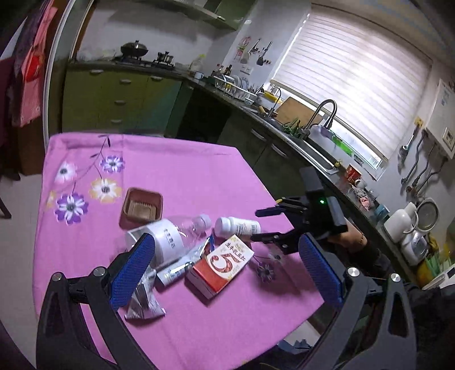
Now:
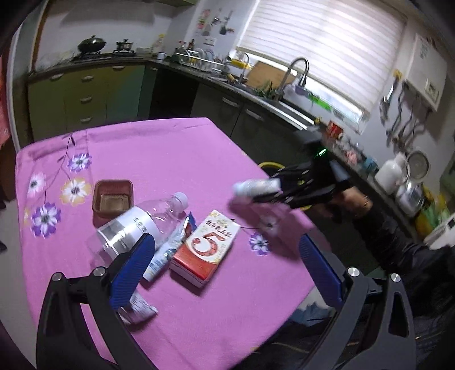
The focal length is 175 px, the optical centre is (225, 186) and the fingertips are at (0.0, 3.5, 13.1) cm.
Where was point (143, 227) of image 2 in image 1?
[171, 238]
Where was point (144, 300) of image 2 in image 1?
[157, 301]
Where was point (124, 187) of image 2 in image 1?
[154, 198]
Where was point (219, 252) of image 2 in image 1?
[233, 271]
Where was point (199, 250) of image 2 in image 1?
[216, 266]
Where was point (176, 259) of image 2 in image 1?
[195, 270]
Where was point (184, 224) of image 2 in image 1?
[205, 243]
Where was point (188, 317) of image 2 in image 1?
[193, 322]
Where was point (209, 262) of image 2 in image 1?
[222, 278]
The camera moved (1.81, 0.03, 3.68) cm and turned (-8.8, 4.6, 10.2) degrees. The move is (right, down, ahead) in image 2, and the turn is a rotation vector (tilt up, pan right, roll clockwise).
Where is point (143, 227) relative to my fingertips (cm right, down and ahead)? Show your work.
In image 1: (171, 238)
Lens distortion: too large to triangulate
Depth ≈ 19.6 cm
Right of the camera ≈ -10.2 cm
Down from the camera ≈ 5.1 cm
Offset = (right, down, depth) − fingertips = (-10.2, 5.1, 19.6) − (0.0, 3.5, 13.1) = (-10.2, 1.6, 6.5) cm
Would closing now pinch that exact spot? no
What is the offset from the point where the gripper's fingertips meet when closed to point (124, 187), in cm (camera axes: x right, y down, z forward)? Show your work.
In image 1: (154, 198)
Lens distortion: too large to triangulate
Depth ≈ 26.7 cm
Right of the camera ≈ -17.6 cm
Down from the camera ≈ 0.1 cm
Offset = (right, down, depth) − fingertips = (-17.6, 0.1, 26.7) − (0.0, 3.5, 13.1) = (-17.6, -3.4, 13.6) cm
Would closing now pinch that exact spot? no
